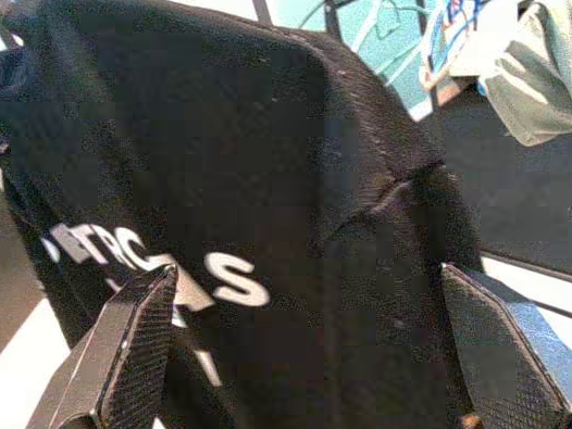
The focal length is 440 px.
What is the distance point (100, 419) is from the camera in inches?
2.60

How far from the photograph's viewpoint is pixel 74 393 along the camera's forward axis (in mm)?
68

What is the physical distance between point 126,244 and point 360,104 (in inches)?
7.12

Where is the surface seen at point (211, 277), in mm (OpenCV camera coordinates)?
(-37, 31, 218)

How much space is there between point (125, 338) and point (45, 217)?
0.29 metres

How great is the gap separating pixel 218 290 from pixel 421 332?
13.2 cm

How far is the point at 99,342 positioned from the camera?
78 mm

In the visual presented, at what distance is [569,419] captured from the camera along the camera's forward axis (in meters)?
0.07

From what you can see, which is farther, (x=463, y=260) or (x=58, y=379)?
(x=463, y=260)

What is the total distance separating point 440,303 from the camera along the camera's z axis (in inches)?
4.25

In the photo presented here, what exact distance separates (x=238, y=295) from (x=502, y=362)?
14.7 cm

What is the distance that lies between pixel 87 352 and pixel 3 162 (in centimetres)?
30.6

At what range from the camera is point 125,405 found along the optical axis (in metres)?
0.07

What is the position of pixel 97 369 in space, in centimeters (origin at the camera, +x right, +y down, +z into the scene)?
(-3.2, 2.6, 7.2)

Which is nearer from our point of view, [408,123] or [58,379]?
[58,379]

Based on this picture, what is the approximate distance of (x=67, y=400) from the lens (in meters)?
0.07

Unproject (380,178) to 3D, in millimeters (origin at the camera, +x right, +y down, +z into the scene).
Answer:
(22, -8, 104)

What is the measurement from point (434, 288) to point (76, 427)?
0.271ft

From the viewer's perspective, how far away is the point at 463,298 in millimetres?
96

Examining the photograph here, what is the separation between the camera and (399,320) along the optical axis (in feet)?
0.36
